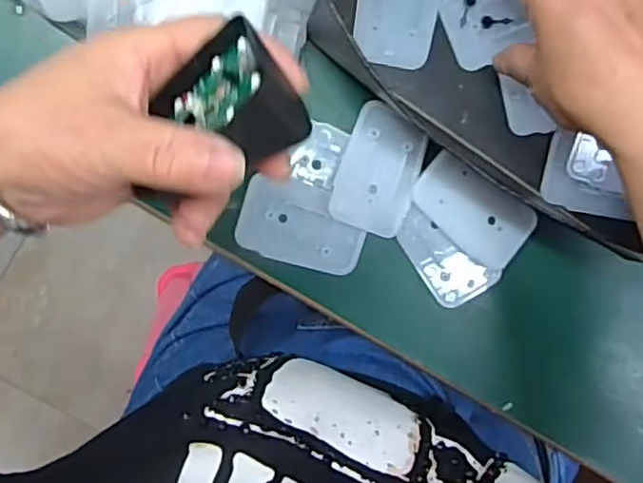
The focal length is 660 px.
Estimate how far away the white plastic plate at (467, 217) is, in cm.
37.5
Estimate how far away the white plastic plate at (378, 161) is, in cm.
36.7
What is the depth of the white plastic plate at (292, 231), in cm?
36.8
